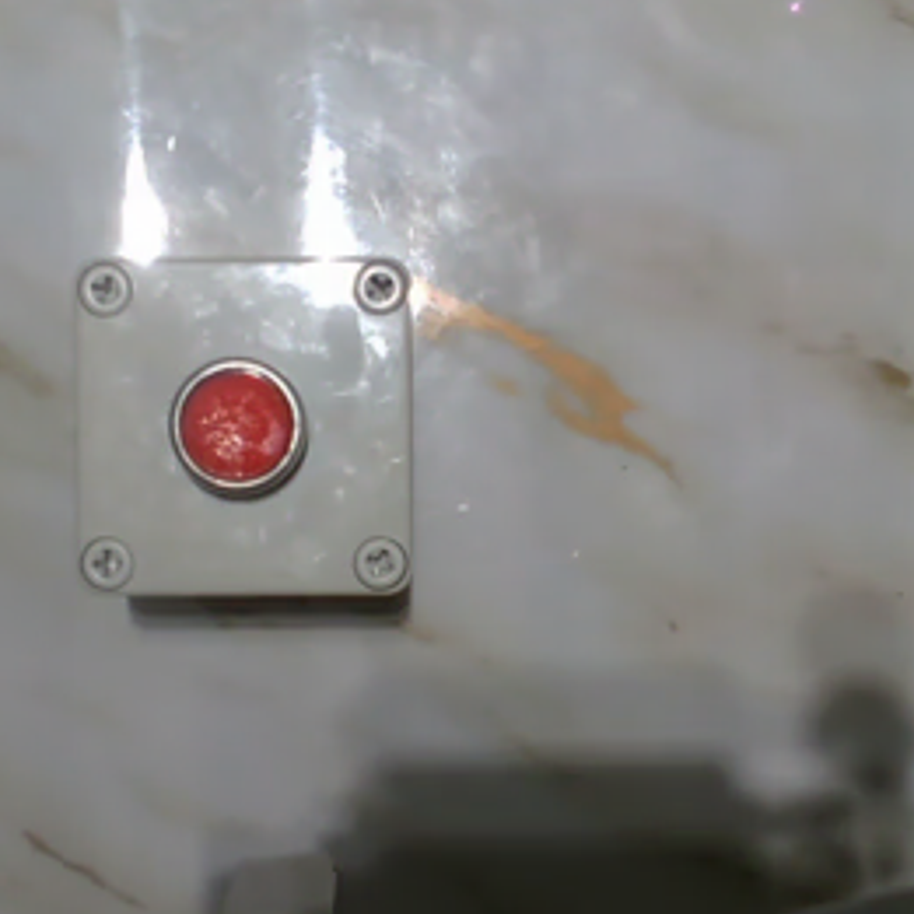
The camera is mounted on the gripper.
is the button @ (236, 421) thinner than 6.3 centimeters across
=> Yes.
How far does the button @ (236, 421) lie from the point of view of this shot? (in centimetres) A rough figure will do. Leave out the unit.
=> 34
